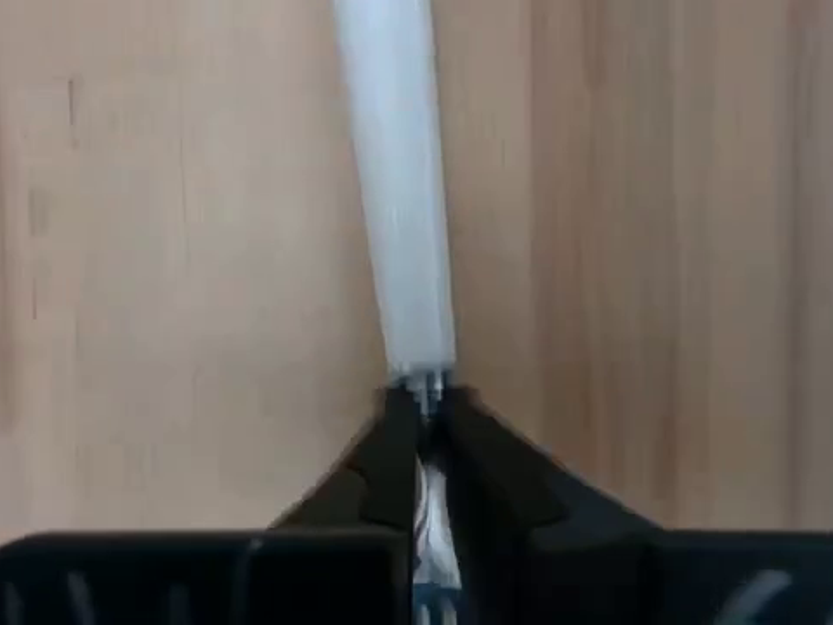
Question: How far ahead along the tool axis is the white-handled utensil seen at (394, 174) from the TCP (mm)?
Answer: 13

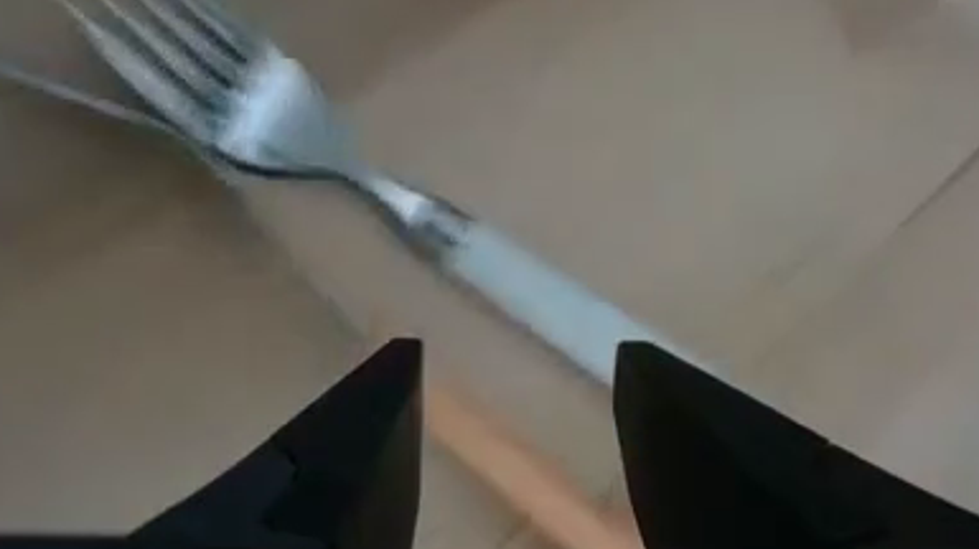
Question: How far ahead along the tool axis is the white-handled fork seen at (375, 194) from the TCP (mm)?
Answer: 66

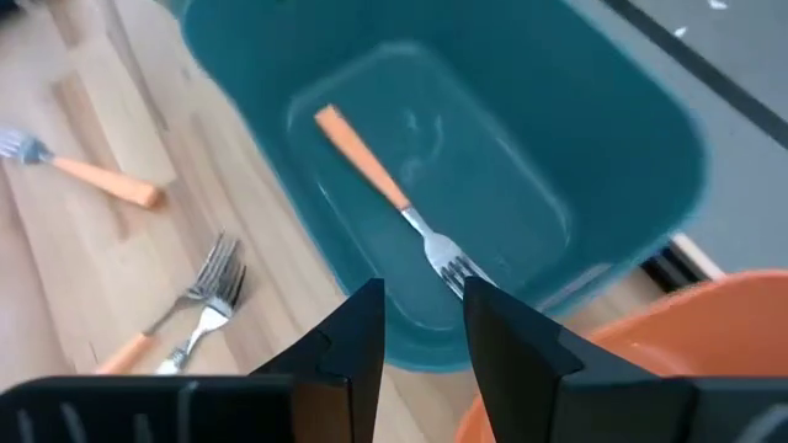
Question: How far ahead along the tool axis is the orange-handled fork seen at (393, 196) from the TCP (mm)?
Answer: 195

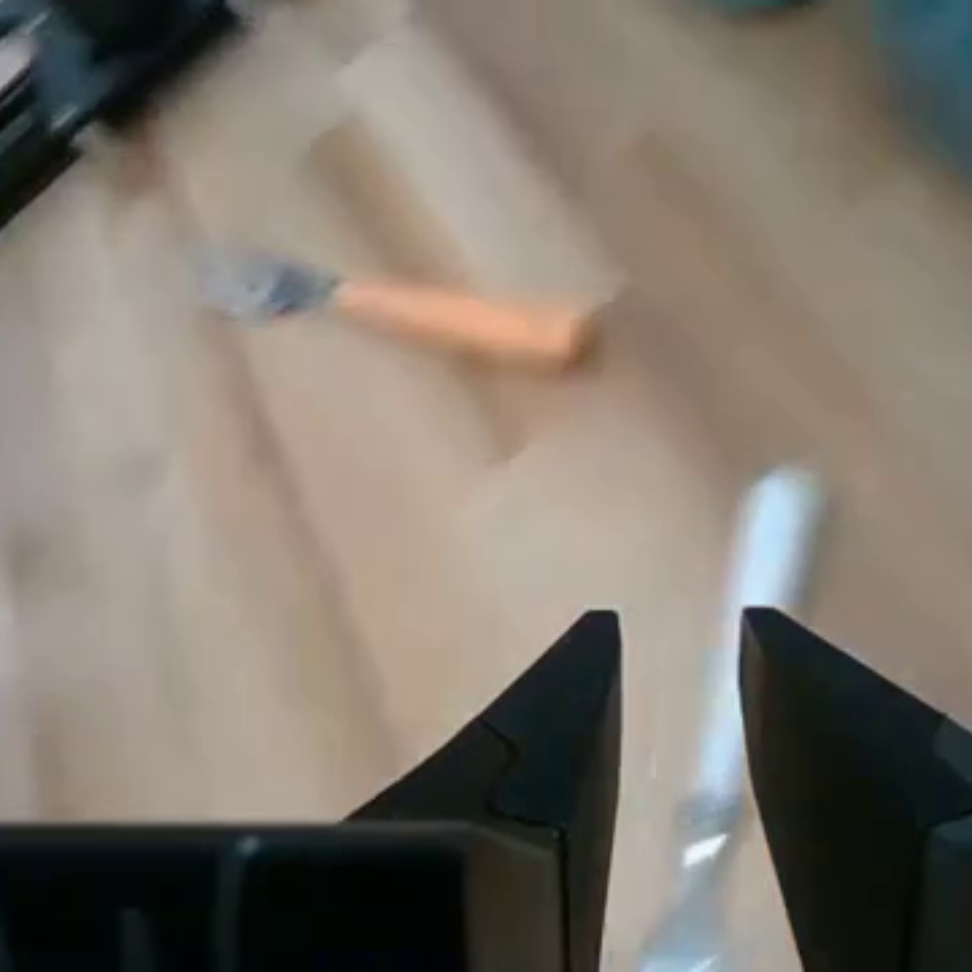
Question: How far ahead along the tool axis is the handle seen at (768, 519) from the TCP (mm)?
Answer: 114

